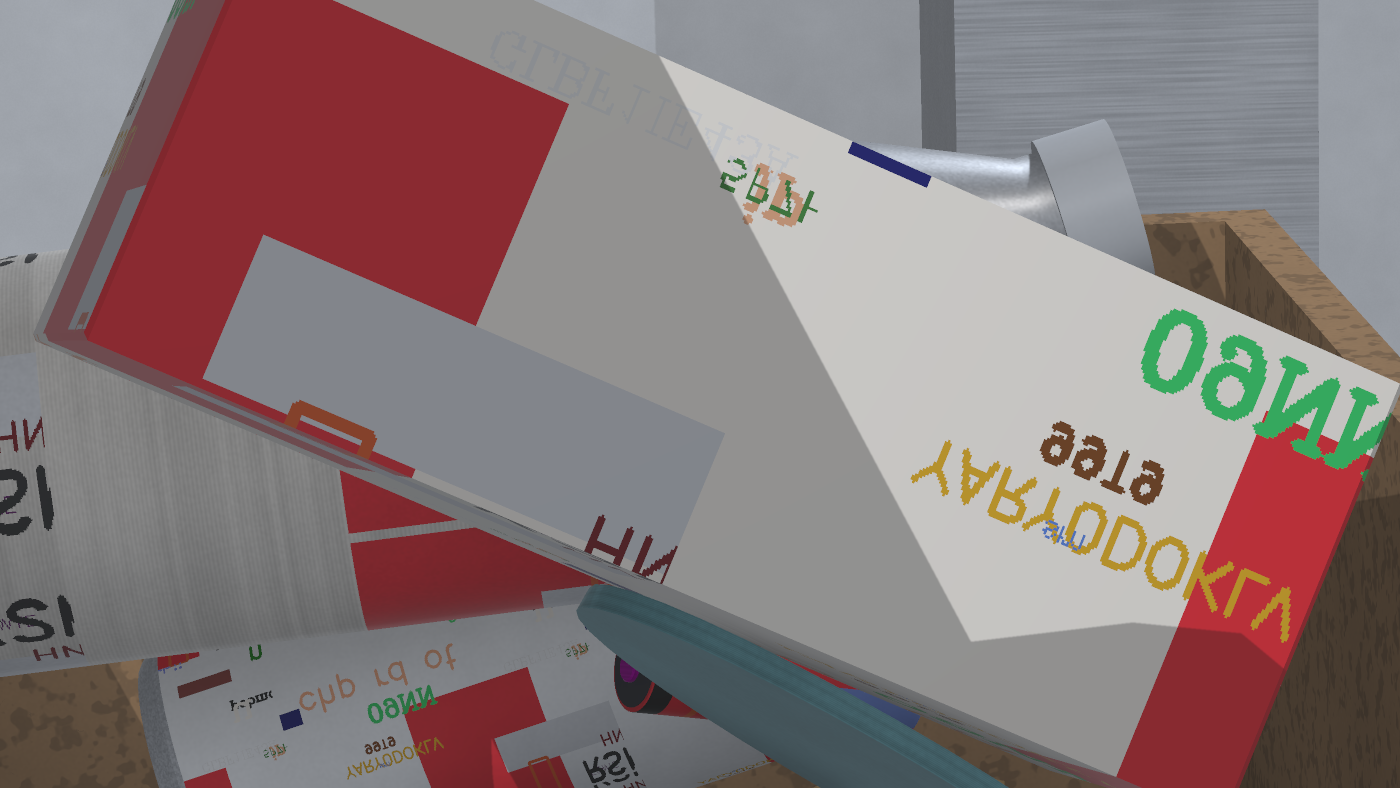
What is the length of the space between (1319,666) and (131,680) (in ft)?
0.734

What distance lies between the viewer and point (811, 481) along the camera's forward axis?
0.747 m

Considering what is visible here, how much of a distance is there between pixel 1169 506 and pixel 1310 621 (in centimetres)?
21.1

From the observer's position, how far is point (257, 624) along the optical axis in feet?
2.889

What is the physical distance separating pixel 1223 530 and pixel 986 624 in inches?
1.38

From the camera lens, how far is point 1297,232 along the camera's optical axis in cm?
238.7

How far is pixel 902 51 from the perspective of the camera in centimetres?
308.5

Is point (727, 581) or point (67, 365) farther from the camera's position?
point (67, 365)

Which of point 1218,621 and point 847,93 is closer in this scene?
point 1218,621

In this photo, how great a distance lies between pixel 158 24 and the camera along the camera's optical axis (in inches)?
120.89

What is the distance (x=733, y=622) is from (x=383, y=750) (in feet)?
0.512

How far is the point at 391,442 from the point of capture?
73.6cm

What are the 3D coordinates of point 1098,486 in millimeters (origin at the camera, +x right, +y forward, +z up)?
(53, 754, -12)

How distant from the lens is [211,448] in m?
0.863

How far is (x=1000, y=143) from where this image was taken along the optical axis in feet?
7.805

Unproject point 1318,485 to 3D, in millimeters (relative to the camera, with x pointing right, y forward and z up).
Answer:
(83, 760, -12)

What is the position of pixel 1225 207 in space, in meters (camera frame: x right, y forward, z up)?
(0.222, 2.384, 0.079)

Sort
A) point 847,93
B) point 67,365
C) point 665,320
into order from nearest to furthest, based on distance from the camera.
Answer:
point 665,320
point 67,365
point 847,93

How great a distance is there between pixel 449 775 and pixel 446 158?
8.11 inches

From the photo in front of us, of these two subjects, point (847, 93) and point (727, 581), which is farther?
point (847, 93)

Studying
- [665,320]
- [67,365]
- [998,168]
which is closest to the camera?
[665,320]

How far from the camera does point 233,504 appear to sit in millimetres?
864

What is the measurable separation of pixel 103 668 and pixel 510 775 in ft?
0.447
